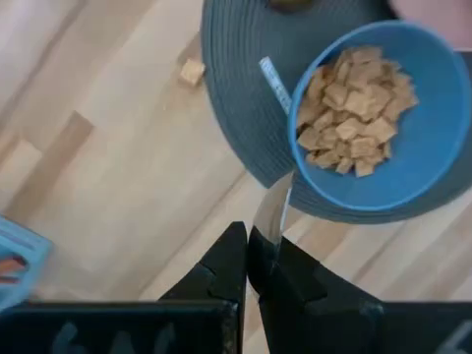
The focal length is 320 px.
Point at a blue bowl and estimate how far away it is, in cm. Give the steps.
Location: (435, 123)
Opposite edges: (318, 58), (442, 174)
Size in pixels = √((442 - 318)² + (174 - 58)²) = 170 px
Real size ≈ 14.6 cm
Distance = focal length × real size / size in pixels = 320 × 14.6 / 170 = 27.5 cm
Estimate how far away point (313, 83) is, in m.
0.274
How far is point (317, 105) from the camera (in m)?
0.286
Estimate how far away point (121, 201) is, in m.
0.327
